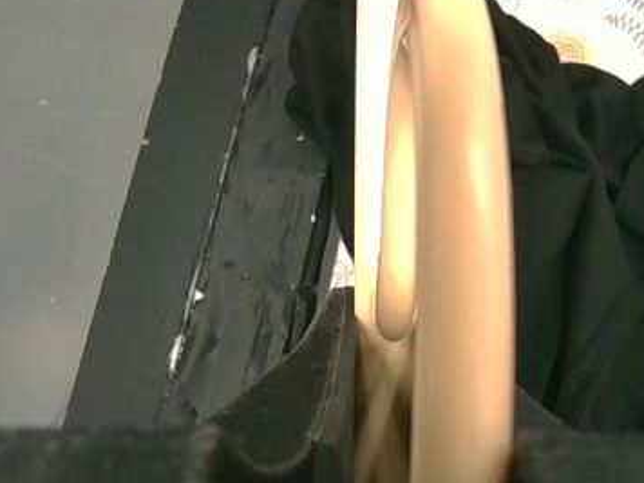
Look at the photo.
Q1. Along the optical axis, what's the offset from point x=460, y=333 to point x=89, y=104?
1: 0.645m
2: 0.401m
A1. 2

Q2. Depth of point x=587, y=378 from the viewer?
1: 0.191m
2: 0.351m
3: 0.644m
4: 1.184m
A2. 2

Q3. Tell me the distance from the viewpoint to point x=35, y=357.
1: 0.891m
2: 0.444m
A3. 2

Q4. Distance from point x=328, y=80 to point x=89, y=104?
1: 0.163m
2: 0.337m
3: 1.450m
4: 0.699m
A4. 1

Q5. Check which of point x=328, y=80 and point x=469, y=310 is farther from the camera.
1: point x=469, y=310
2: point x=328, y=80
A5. 2

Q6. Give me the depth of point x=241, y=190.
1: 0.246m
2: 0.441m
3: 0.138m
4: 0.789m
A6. 2

